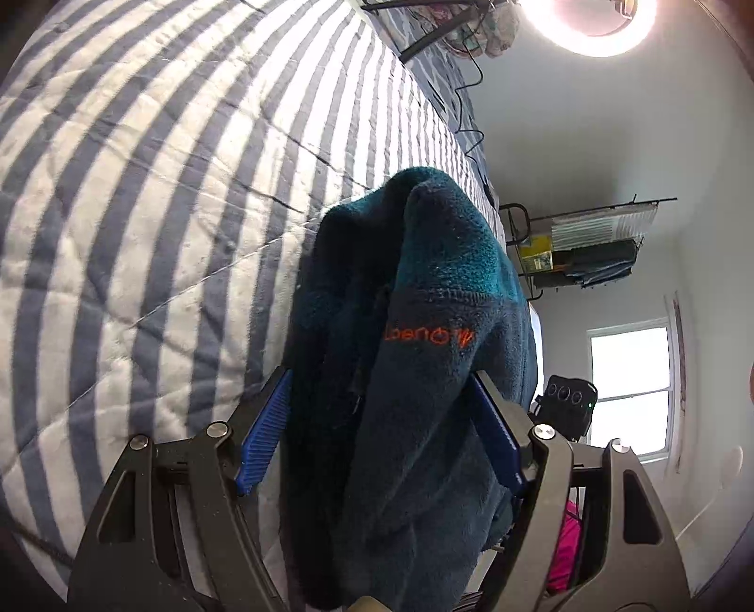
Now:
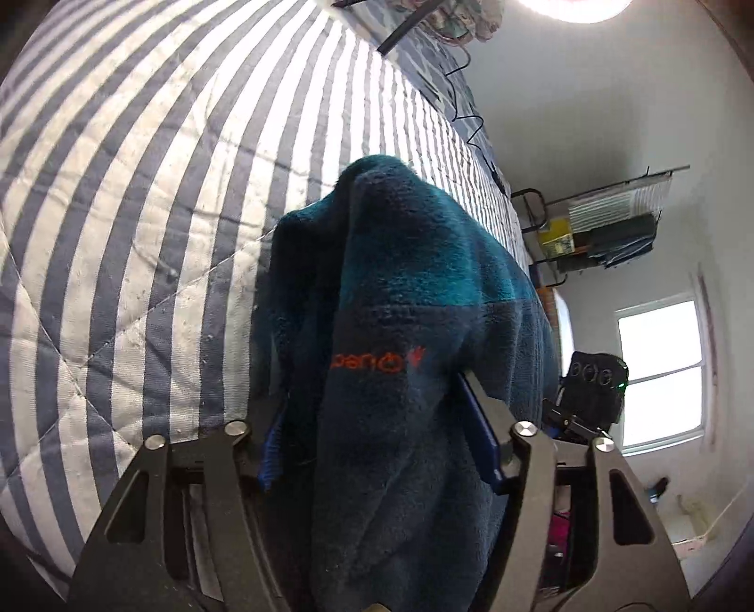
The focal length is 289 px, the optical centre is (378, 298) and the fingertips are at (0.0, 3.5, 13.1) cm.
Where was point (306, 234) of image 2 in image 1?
[352, 225]
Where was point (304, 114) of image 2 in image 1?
[340, 114]
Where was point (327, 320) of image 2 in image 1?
[368, 304]
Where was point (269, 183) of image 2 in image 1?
[312, 175]
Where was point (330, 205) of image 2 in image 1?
[376, 202]
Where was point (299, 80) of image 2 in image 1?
[336, 80]
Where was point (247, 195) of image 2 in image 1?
[294, 182]
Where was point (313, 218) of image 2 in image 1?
[361, 213]
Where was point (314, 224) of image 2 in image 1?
[361, 218]
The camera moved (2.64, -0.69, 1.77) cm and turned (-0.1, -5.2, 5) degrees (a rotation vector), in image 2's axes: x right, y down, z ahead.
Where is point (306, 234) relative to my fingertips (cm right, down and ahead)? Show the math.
Same point in image 1: (352, 225)
Lens distortion: small
Without the rotation = (352, 225) rotated by (0.1, 5.2, -5) degrees = (372, 226)
Parallax in x = 372 - 306 = 66 px
Pixels from centre = 372 - 378 = -6 px
Depth = (focal length * move right - pixels from centre * move ahead) / parallax = (289 * 2.64 - (-6) * 1.77) / 66 = (762.96 - (-10.62)) / 66 = 773.58 / 66 = 11.7 cm
Right of the camera = (x - centre x) * depth / focal length = (306 - 378) * 11.7 / 289 = -2.9 cm
Down from the camera = (y - centre y) * depth / focal length = (234 - 298) * 11.7 / 289 = -2.6 cm
From the fingertips = (right, down, depth) - fingertips = (-2.9, -2.6, 11.7) - (0.0, 3.5, 13.1) = (-2.9, -6.1, -1.4) cm
Between the fingers? no
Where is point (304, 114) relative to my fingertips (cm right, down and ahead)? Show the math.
Same point in image 1: (340, 114)
Lens distortion: too large to triangulate
Estimated depth: about 15.6 cm
Right of the camera: about -4.8 cm
Down from the camera: about -12.0 cm
From the fingertips = (right, down, depth) - fingertips = (-4.8, -12.0, 15.6) - (0.0, 3.5, 13.1) = (-4.8, -15.5, 2.5) cm
Between the fingers? no
